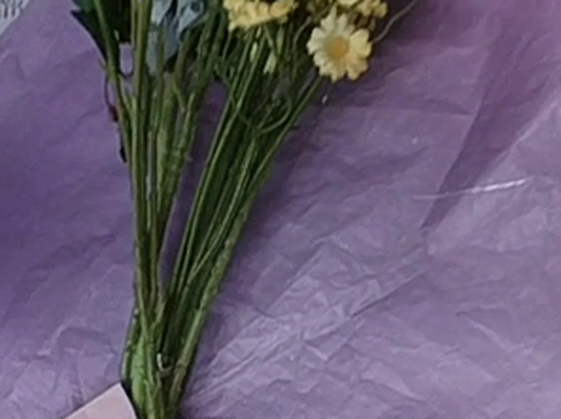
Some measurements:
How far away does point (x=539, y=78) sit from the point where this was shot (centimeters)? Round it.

It's roughly 23 centimeters from the lens.

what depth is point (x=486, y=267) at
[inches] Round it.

9 inches from the camera.

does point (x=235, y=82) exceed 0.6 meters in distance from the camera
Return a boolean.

false

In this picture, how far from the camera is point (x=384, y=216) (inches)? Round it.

10 inches, roughly.

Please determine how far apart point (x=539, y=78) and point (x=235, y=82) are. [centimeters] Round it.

Around 12 centimeters, point to point.

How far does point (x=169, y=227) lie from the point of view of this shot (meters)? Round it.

Its depth is about 0.27 meters.

